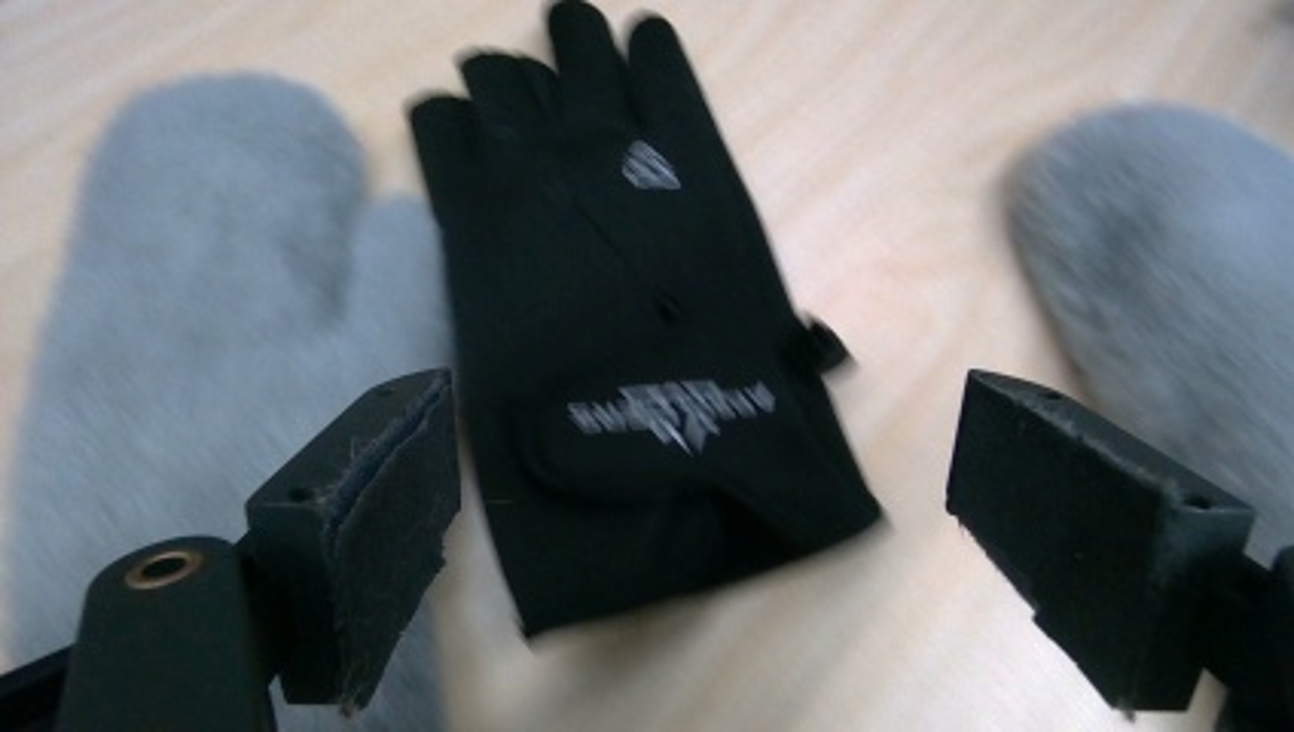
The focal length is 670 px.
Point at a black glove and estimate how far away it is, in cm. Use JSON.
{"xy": [666, 471], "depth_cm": 14.9}
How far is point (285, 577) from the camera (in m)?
0.061
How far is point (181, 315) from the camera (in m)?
0.176
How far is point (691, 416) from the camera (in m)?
0.158
